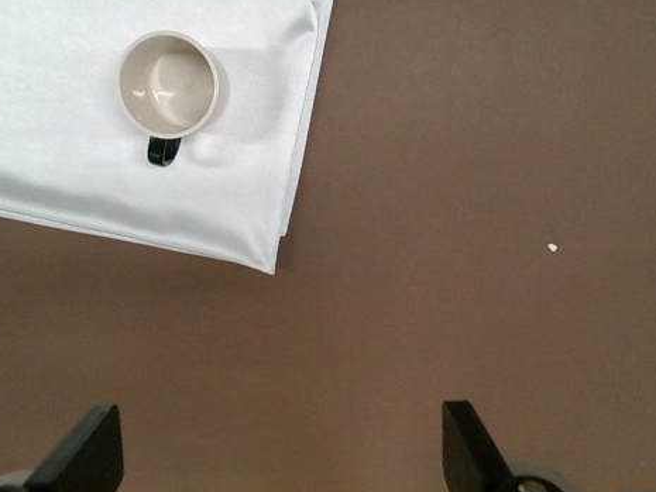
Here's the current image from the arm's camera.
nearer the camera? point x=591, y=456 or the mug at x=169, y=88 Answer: Going with the mug at x=169, y=88.
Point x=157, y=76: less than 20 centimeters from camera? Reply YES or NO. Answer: NO.
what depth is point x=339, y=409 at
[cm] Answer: Depth: 64.9 centimeters.
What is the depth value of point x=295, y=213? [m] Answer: The depth is 0.596 meters.
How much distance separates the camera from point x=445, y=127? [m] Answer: Looks like 0.574 meters.
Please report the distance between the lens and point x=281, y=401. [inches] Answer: Roughly 25.5 inches from the viewpoint.
